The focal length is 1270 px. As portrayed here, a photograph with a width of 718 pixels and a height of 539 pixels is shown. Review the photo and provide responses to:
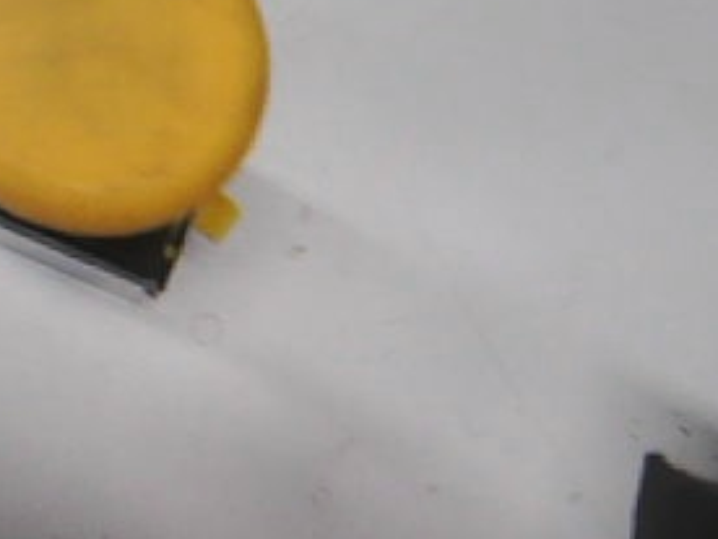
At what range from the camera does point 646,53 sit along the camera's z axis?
236 mm

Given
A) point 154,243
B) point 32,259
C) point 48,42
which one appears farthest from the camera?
point 32,259

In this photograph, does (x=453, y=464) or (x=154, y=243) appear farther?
(x=453, y=464)

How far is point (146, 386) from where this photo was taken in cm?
20.7

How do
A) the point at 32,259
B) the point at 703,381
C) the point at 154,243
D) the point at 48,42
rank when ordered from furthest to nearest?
1. the point at 703,381
2. the point at 32,259
3. the point at 154,243
4. the point at 48,42

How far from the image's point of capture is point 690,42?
238 mm

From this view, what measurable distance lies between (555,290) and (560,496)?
3.5cm

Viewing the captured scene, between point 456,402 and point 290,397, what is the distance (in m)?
0.028

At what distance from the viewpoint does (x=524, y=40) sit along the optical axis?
231mm

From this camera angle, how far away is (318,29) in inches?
8.76

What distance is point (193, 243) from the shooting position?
0.212m

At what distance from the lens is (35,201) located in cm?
13.5

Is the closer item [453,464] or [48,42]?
[48,42]

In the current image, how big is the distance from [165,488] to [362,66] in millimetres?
80

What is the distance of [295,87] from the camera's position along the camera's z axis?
22.0cm

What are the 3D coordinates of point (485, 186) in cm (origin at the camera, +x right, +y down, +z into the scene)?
(2.2, -1.4, 22.5)

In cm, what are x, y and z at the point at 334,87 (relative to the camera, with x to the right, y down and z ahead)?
(-0.4, -3.2, 22.2)

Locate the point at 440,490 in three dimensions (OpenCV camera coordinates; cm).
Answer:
(1.4, 3.7, 21.5)

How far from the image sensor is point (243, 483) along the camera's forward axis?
8.18 inches

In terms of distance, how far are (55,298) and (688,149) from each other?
115mm

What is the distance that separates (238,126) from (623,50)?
11.5 cm

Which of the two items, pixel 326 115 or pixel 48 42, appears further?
pixel 326 115

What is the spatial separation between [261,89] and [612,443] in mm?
108
